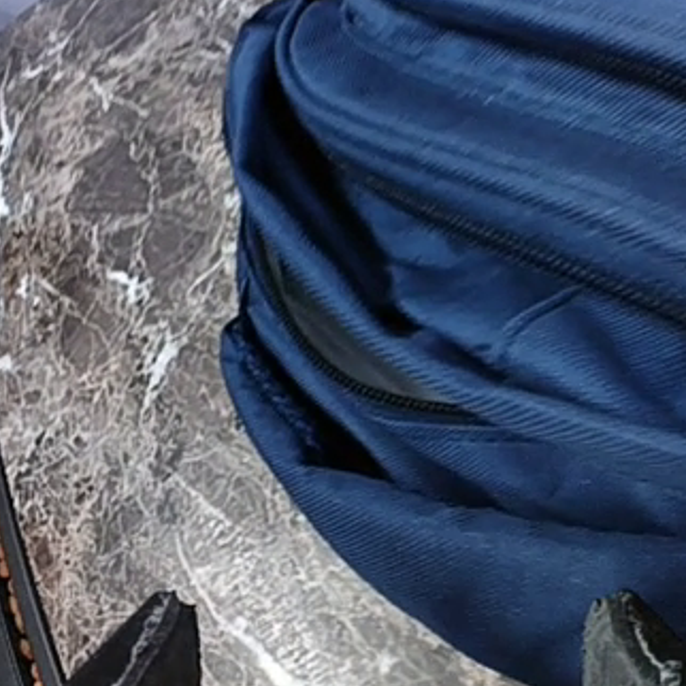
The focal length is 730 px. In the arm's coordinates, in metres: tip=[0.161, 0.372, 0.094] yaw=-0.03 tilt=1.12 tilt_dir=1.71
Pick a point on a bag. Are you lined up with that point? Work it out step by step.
Bag: pixel (657, 135)
Spot straight below the gripper: (508, 671)
Gap right in the image ≈ 0.051 m
Gap up in the image ≈ 0.075 m
Image right, in the arm's axes = (cos(yaw), sin(yaw)) = (cos(-0.03), sin(-0.03)) = (1.000, -0.030)
Image up, in the arm's axes = (-sin(yaw), cos(yaw)) = (0.030, 1.000)
Move = gap right × image right + gap up × image up = 0.051 × (1.000, -0.030) + 0.075 × (0.030, 1.000) = (0.053, 0.073) m
New position = tip + move = (0.161, 0.372) + (0.053, 0.073) = (0.214, 0.445) m
Distance to move = √(0.053² + 0.073²) = 0.090 m
Lined up (within 0.02 m)? 0.090 ≥ 0.02, so no
